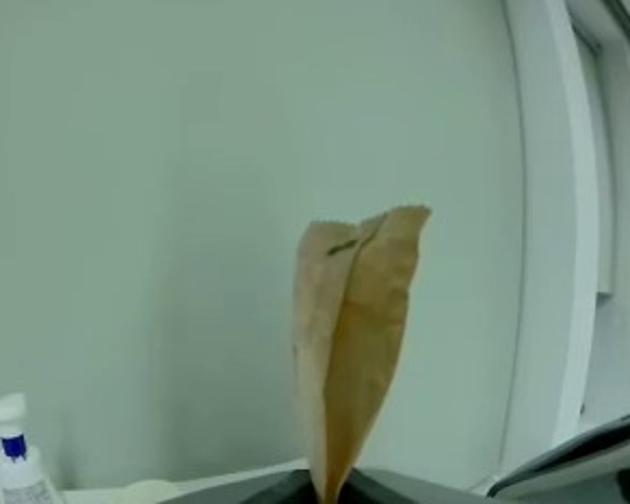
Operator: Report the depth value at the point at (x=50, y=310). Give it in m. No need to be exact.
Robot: I'd say 0.39 m.
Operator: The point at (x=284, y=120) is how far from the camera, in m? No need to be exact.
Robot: Close to 0.57 m.
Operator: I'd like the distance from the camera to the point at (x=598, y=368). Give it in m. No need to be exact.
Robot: The camera is 1.27 m from the point at (x=598, y=368).
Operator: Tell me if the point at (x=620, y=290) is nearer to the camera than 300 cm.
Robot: yes
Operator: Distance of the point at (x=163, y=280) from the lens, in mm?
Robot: Depth: 461 mm.
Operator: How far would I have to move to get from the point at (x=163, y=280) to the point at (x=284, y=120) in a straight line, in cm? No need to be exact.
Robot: 34 cm
